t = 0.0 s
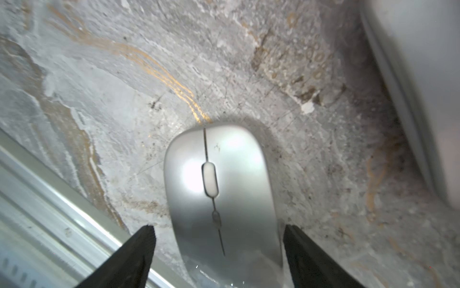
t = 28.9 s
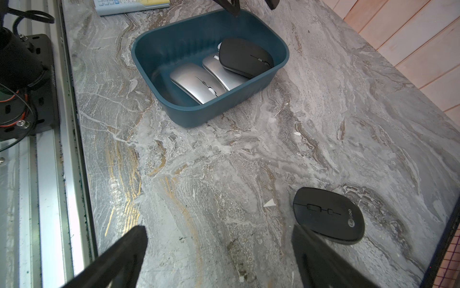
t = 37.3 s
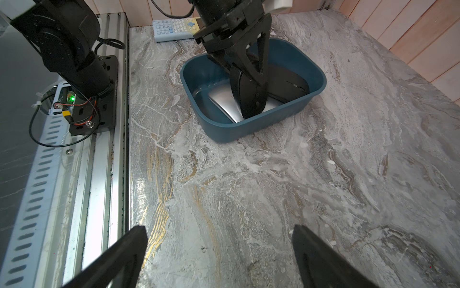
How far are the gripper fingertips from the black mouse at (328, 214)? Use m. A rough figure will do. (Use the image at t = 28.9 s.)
0.19

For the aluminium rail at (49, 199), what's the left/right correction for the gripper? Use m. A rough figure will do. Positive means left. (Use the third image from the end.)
+0.14

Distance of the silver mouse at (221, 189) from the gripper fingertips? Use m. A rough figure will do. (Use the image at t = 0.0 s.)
0.03

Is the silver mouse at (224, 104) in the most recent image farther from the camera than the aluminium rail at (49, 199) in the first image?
Yes.

